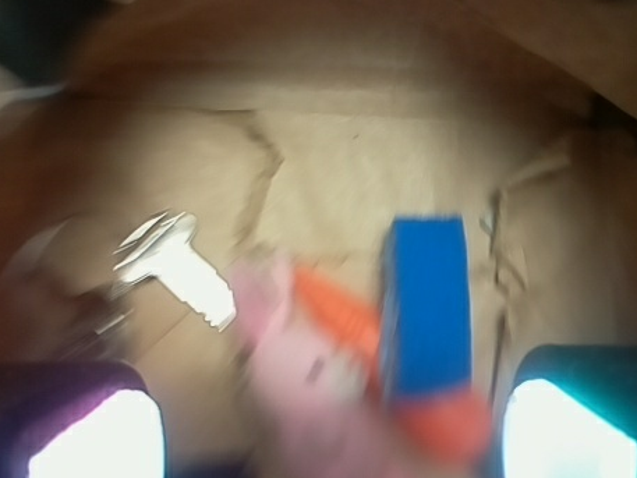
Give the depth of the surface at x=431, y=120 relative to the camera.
18.8 centimetres.

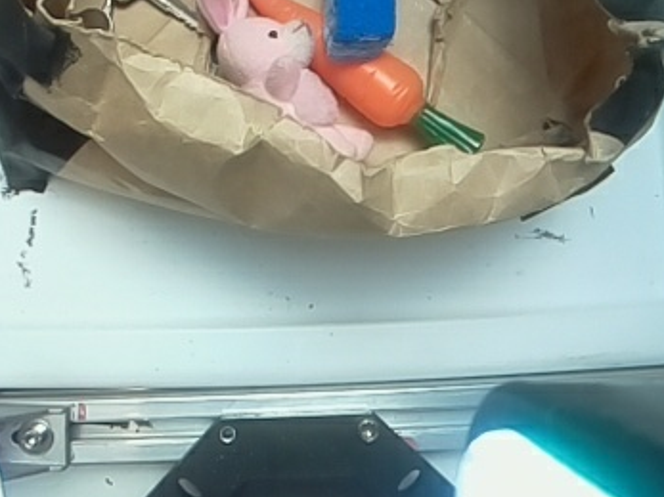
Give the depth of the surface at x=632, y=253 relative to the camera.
31.3 centimetres.

